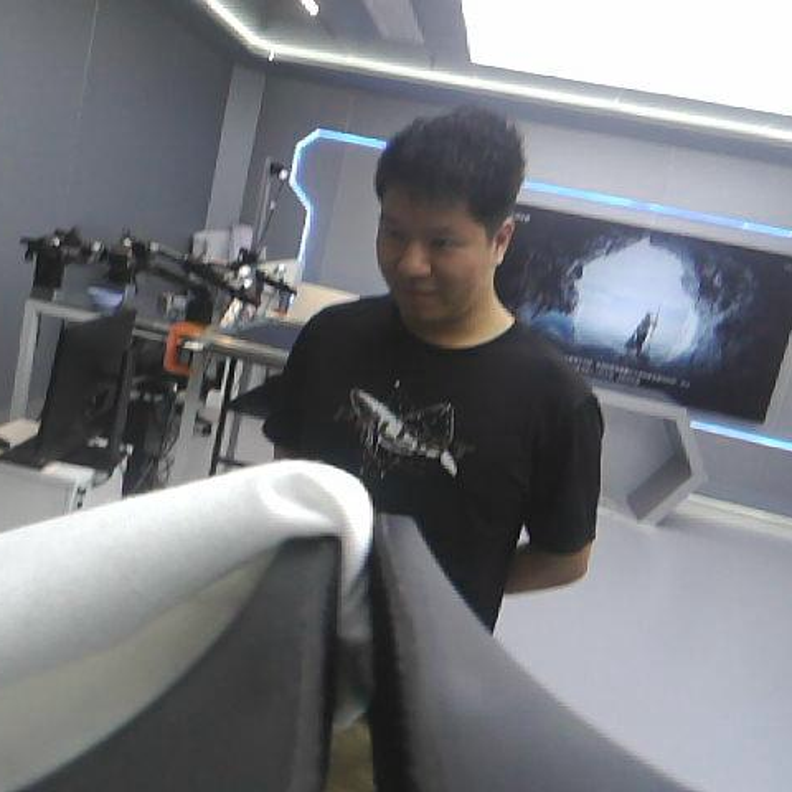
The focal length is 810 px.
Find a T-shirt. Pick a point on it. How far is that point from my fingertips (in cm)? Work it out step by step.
Where the fingertips would meet: at (353, 572), depth ≈ 12.2 cm
T-shirt: at (472, 441), depth ≈ 108.6 cm
Forward = object depth − fingertip depth = 108.6 − 12.2 = 96.4 cm
Right of the fingertips ≈ 17.0 cm
Down from the fingertips ≈ 7.9 cm
Distance = √(forward² + right² + down²) = √(96.4² + 17.0² + 7.9²) = 98.2 cm
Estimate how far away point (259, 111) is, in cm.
608.6
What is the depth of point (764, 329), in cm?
527.3
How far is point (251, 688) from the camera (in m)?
0.074
